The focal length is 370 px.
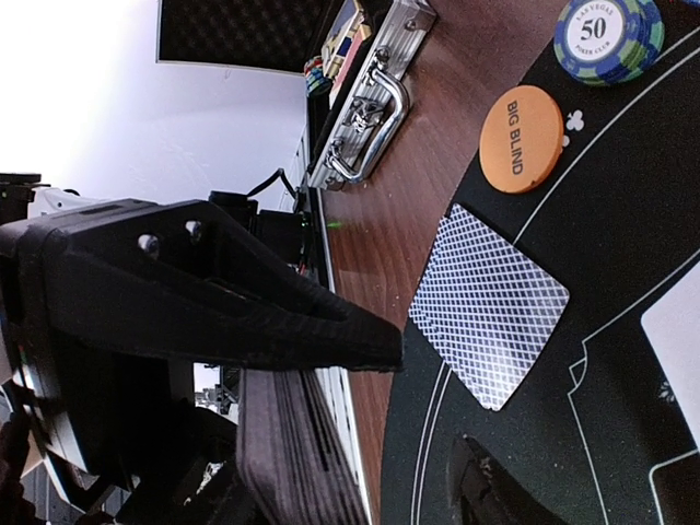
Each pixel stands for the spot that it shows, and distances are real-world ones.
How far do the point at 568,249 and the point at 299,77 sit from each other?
19.18 inches

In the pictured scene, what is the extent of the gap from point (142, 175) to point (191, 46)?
281 mm

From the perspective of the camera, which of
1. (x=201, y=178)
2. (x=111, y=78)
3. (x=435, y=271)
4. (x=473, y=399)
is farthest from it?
(x=201, y=178)

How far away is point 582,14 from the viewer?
9.8cm

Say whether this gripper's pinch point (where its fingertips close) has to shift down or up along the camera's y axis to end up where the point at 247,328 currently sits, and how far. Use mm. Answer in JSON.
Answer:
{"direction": "up", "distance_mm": 41}

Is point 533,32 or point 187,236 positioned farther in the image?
point 533,32

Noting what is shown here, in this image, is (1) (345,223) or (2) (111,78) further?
(2) (111,78)

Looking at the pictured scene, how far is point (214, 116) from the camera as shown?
1.709 feet

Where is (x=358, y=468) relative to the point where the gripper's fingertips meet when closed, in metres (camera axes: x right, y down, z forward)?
(0.001, 0.117, 0.180)

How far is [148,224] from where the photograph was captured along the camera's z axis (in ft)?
0.258

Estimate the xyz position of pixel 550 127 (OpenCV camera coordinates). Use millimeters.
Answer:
(77, -52, 126)

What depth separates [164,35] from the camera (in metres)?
0.357

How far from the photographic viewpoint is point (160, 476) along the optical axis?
0.100m

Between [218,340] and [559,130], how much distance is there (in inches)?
5.32

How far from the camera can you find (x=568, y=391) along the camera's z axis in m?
0.112

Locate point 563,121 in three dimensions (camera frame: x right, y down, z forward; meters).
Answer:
(0.081, -0.054, 0.122)

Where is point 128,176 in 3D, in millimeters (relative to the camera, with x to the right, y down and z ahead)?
(-406, -149, 569)

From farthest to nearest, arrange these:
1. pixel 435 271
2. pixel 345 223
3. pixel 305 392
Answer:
pixel 345 223 > pixel 435 271 > pixel 305 392

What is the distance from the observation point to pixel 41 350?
0.062m

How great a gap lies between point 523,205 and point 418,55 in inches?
6.46

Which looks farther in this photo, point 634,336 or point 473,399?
point 473,399

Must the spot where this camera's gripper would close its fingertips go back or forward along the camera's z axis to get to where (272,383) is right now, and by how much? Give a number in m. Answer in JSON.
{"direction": "back", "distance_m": 0.025}

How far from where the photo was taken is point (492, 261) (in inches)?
6.20

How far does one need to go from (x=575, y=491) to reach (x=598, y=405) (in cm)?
3.4

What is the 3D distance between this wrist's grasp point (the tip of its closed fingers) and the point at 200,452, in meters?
0.066

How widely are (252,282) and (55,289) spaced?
0.055 metres

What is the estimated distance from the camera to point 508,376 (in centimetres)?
14.0
